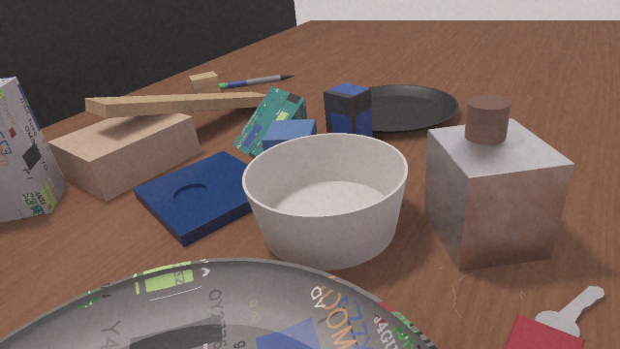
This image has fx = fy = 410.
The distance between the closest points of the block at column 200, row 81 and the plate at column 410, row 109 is 18 centimetres.
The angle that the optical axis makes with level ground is 30°.
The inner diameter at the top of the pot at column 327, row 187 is 11 centimetres.
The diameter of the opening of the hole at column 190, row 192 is 3 centimetres.
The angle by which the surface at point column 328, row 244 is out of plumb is 9°.
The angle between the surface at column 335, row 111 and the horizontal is 90°.
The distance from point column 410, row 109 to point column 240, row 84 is 27 centimetres.
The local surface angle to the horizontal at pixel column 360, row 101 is 90°.
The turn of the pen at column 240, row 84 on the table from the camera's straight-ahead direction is 84°.
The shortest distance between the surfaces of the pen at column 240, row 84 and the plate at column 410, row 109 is 14 centimetres.
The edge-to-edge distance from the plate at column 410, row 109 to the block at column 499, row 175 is 12 centimetres.
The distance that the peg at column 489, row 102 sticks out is 2 centimetres.
